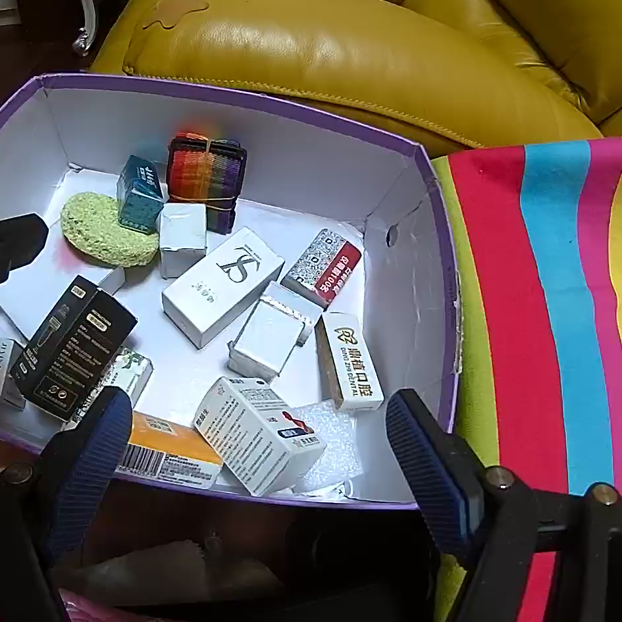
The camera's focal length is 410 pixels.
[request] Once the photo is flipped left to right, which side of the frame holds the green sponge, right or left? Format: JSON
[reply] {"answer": "right"}
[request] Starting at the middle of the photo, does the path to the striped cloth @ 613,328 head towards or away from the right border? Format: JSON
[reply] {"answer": "towards"}
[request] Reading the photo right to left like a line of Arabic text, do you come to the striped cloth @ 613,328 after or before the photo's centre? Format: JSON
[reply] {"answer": "before"}
